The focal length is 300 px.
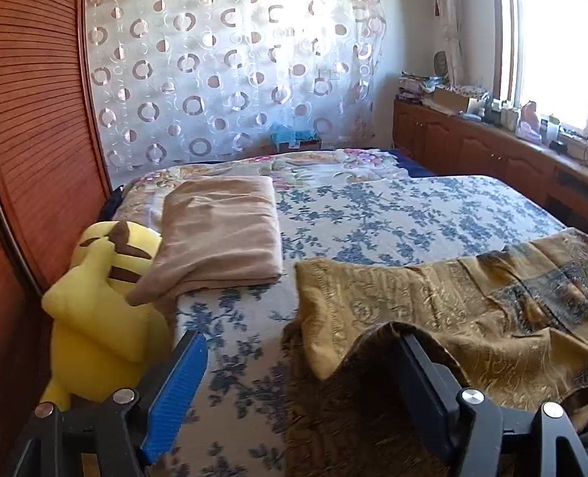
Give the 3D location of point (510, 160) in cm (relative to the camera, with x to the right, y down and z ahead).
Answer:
(113.4, -43.4, 127.1)

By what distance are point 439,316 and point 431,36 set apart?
2.57 metres

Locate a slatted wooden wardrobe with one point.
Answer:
(10,150)

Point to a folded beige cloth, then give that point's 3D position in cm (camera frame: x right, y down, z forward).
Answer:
(222, 234), at (-8.2, -0.5, 34.3)

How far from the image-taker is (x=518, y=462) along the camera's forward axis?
4.8cm

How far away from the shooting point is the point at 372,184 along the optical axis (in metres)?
0.52

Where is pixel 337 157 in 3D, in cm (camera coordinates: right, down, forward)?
(21.4, -40.4, 146.1)

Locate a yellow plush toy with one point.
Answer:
[104, 303]

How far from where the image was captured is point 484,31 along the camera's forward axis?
1.42m

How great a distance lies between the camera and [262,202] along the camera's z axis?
0.40 meters

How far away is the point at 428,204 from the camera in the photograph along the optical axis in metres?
0.46

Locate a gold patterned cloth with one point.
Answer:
[478, 303]

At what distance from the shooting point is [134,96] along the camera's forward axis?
1.63 meters

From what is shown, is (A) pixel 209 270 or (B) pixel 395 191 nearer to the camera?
(A) pixel 209 270

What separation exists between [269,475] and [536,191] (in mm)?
1615

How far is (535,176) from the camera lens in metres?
1.14

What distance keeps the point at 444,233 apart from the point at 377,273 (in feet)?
0.58

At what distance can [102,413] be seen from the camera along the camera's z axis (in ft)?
0.19

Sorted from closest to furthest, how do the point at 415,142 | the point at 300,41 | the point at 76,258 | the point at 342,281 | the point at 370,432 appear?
1. the point at 370,432
2. the point at 342,281
3. the point at 76,258
4. the point at 300,41
5. the point at 415,142

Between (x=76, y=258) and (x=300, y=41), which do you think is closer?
(x=76, y=258)

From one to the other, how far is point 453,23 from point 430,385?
2.45m
